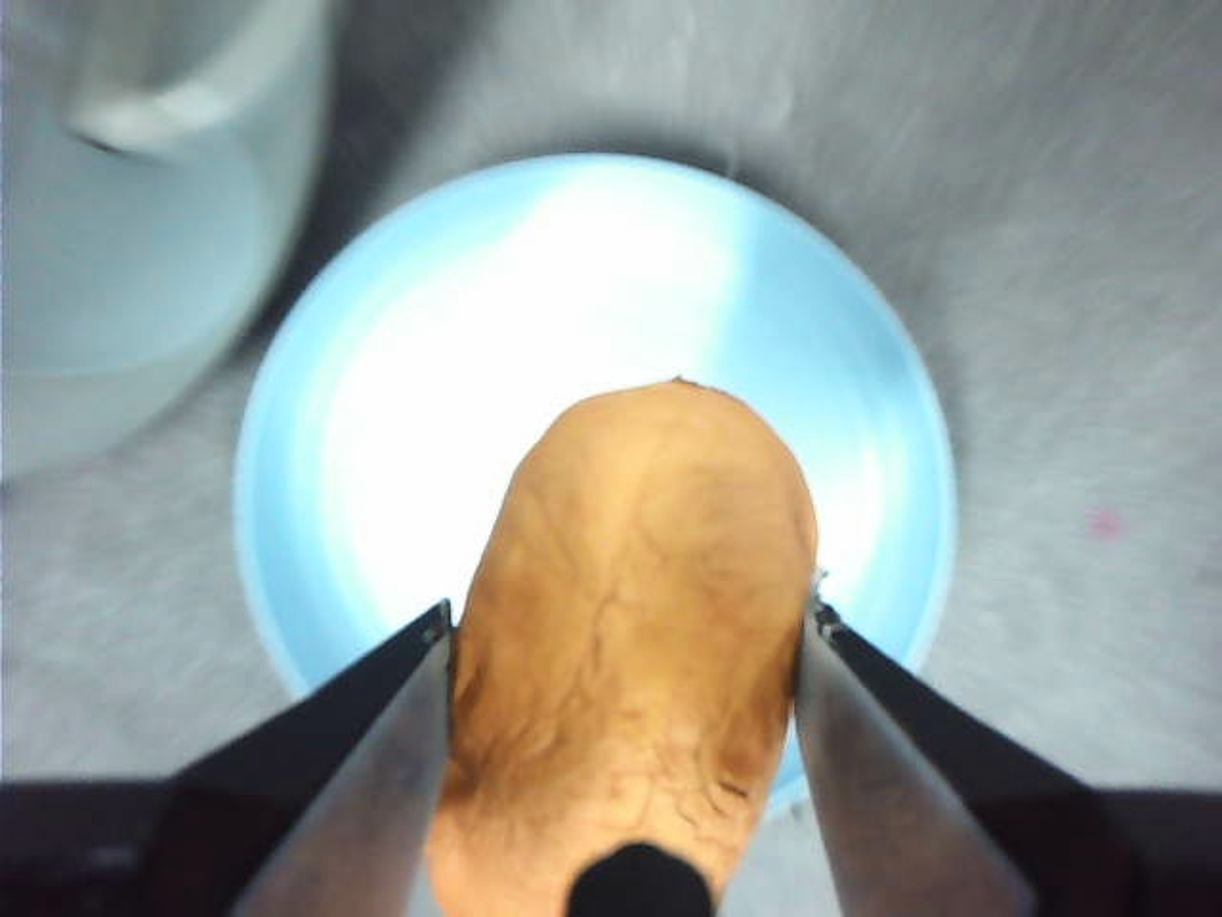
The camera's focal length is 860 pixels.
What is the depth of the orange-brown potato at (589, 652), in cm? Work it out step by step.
True size ~ 4.6 cm
Opposite edges: (461, 631), (792, 687)
Size in the image = sqrt((792 - 461)**2 + (687 - 631)**2) = 336 px
Distance from the camera = focal length * true size / size in the image = 860 * 4.6 / 336 = 11.8 cm
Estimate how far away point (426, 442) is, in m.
0.268
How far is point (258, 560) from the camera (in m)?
0.252
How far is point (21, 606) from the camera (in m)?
0.283
